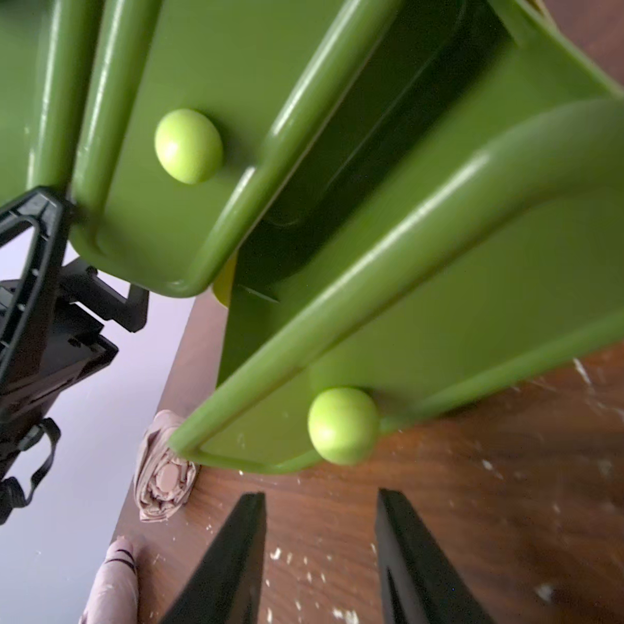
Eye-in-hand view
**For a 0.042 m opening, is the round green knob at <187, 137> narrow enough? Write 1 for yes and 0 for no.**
1

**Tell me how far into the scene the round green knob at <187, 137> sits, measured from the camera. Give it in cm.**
12 cm.

